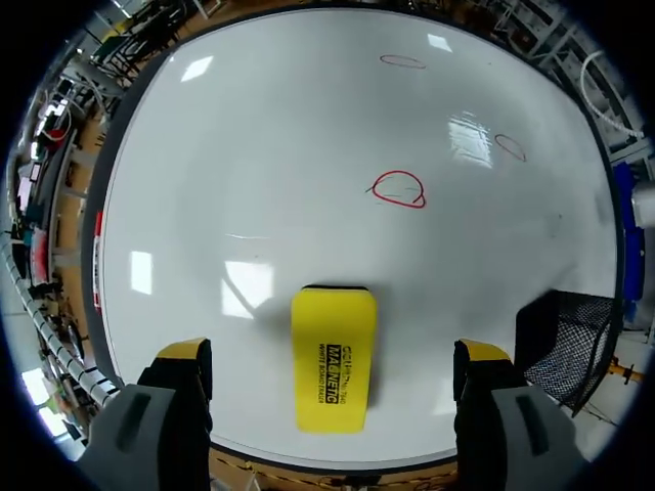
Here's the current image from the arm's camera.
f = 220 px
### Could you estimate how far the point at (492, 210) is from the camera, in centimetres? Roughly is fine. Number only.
14

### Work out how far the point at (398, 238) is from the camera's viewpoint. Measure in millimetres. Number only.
145

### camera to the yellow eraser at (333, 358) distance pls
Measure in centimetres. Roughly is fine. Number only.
12

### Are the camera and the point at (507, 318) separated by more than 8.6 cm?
yes

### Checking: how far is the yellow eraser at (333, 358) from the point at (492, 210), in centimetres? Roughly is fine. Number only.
17

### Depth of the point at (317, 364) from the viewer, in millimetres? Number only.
117

